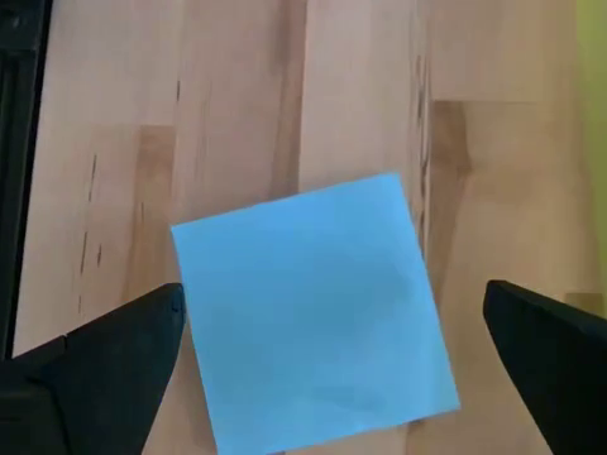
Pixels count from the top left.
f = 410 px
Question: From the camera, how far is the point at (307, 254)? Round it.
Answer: Estimated at 14 cm.

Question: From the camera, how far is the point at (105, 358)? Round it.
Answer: Estimated at 7 cm.

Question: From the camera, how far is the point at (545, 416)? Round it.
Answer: Estimated at 8 cm.

